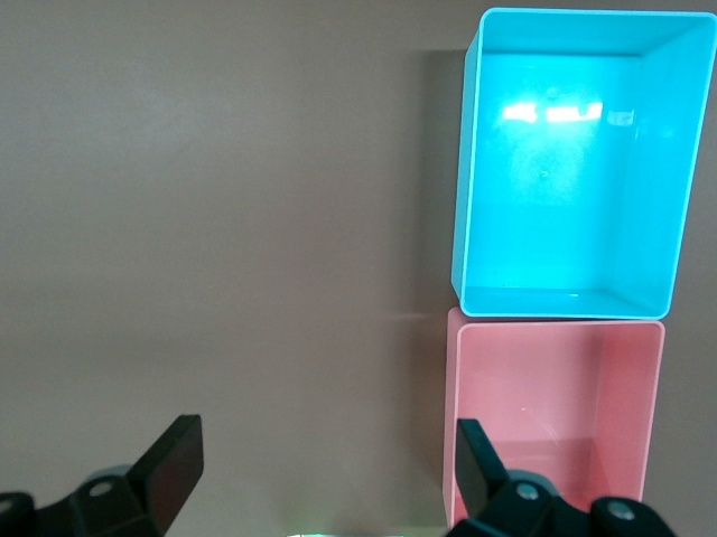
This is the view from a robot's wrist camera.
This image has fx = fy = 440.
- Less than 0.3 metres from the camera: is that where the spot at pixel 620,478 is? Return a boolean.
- false
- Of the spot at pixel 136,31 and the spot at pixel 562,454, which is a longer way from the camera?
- The spot at pixel 562,454 is the farther one.
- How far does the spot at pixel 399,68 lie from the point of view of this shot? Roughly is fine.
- 0.53 metres or so.
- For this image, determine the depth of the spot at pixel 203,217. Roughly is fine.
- About 0.56 metres.
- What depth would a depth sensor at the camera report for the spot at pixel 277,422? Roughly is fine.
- It's 0.62 metres away.
